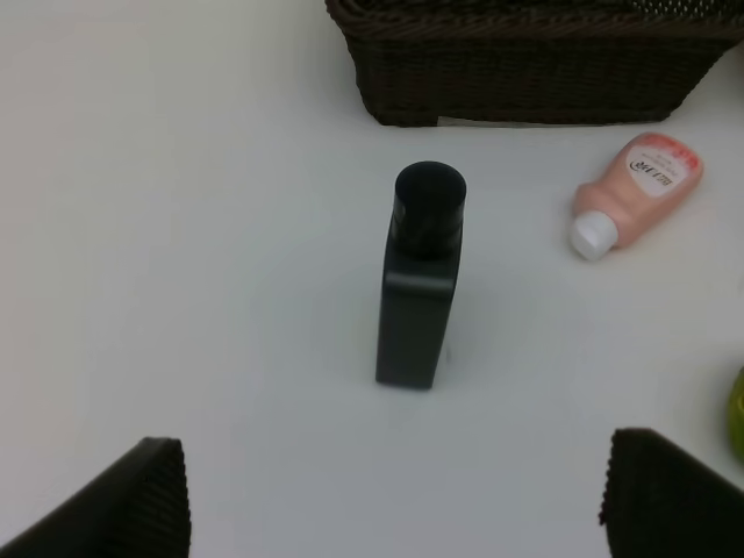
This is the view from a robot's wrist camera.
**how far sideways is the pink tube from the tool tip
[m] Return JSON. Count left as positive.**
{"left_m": -0.17}

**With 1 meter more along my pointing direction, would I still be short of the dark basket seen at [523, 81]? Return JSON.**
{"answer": false}

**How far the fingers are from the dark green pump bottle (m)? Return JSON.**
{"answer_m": 0.20}

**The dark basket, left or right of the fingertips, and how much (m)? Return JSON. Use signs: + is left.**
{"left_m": -0.10}

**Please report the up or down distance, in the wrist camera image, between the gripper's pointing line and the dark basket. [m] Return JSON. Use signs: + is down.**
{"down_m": -0.01}

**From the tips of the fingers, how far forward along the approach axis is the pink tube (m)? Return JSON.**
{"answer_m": 0.35}

